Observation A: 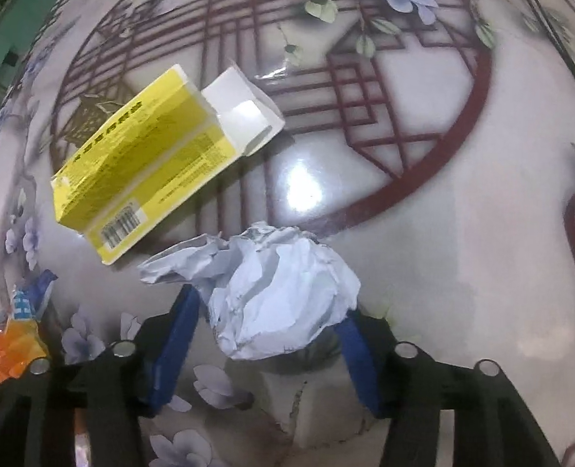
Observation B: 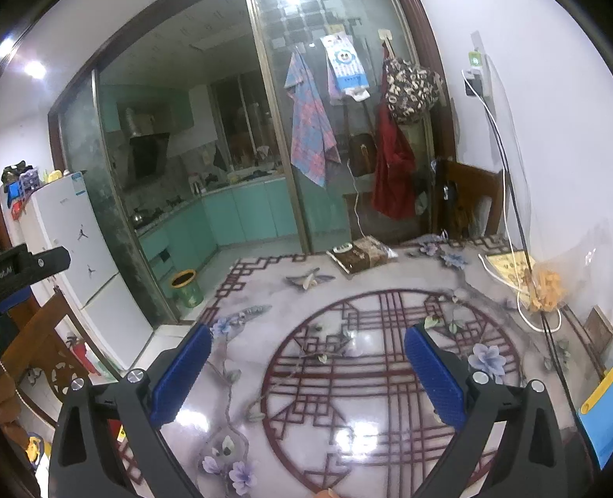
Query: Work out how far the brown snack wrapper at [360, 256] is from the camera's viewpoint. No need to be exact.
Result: About 58 cm.
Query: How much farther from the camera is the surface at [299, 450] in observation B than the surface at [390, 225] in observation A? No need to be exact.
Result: 8 cm.
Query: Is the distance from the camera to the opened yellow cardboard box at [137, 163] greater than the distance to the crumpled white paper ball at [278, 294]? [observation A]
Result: Yes.
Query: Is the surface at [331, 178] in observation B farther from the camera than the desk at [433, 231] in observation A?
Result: Yes.
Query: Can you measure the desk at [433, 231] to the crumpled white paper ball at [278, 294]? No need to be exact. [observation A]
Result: About 9 cm.
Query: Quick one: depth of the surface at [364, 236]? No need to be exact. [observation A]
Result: About 15 cm.
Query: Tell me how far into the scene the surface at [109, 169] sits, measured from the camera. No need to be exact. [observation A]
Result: About 14 cm.
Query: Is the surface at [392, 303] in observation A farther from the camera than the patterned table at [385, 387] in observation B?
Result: No.
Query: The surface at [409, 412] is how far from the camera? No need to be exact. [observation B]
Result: About 25 cm.
